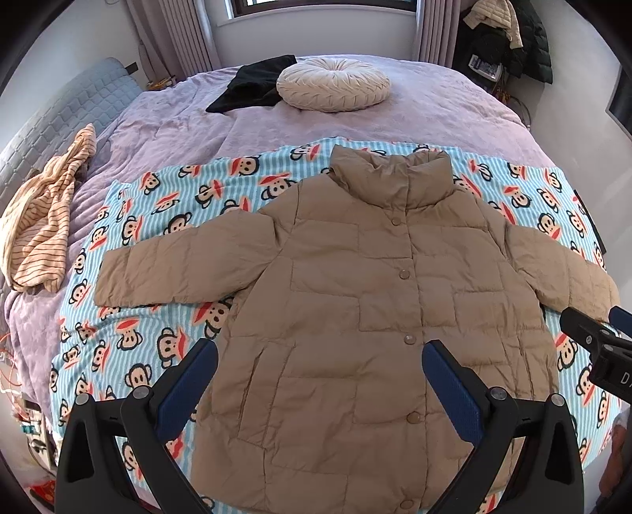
Give the 3D distance separating the point at <283, 85> and the bed @ <177, 126>. Use inches. Write null for anything that's not in the picture.

18.1 inches

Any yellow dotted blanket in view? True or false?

False

Range to the monkey-print blanket @ <165, 222>, in inches? Write null for anything that's not in the picture.

18.2 inches

Point to any jacket. Write null for anything that's not in the picture.

<355, 316>

Give the pixel coordinates of the collar. Write null for anything that's not in the picture.

<391, 178>

